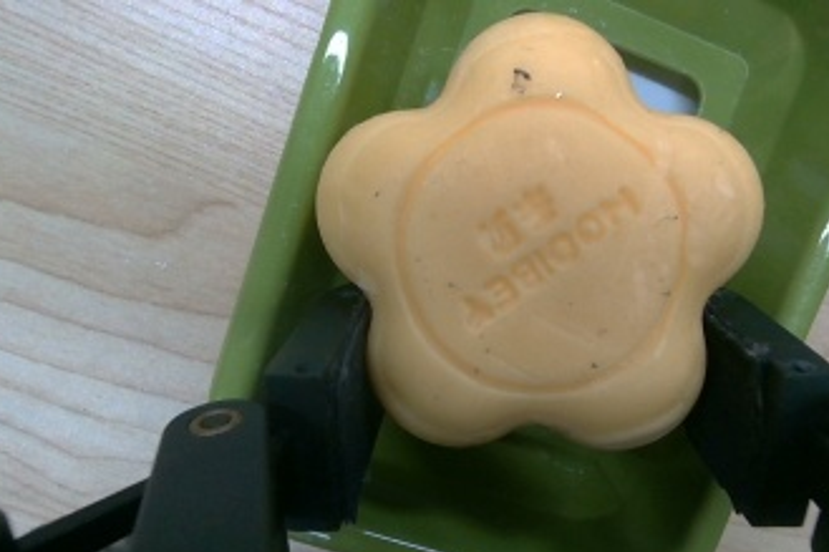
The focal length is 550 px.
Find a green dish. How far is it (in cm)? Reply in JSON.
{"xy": [530, 517], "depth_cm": 11.3}
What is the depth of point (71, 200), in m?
0.117
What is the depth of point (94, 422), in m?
0.124
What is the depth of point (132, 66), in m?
0.114
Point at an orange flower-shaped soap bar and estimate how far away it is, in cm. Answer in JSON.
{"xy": [543, 210], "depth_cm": 6.9}
